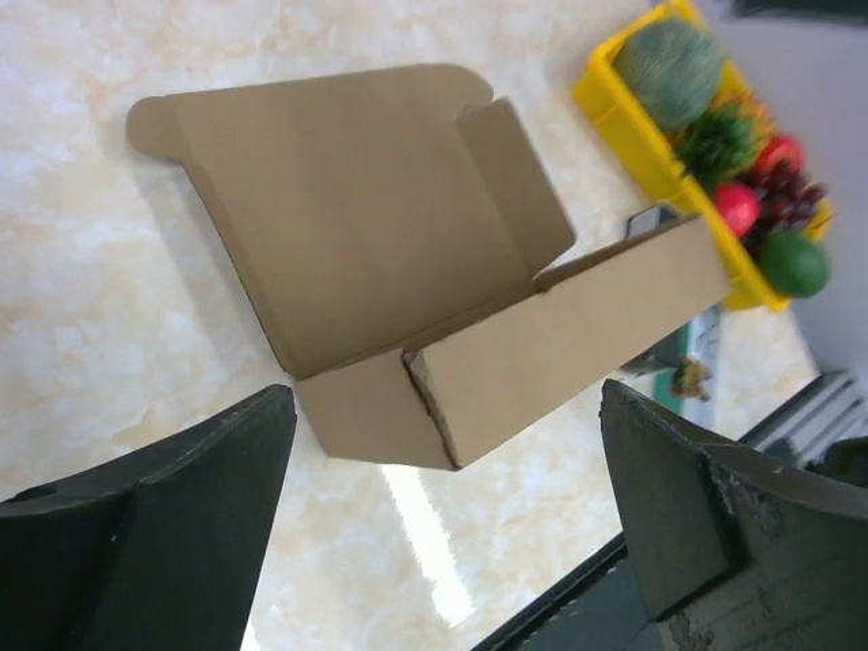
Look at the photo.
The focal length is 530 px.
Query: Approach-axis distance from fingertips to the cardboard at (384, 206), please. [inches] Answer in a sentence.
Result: The remaining forward travel before the fingers are even with the cardboard at (384, 206) is 11.8 inches.
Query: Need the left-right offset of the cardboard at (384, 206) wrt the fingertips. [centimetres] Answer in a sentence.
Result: The sideways correction needed to align the end effector with the cardboard at (384, 206) is 5.4 centimetres left.
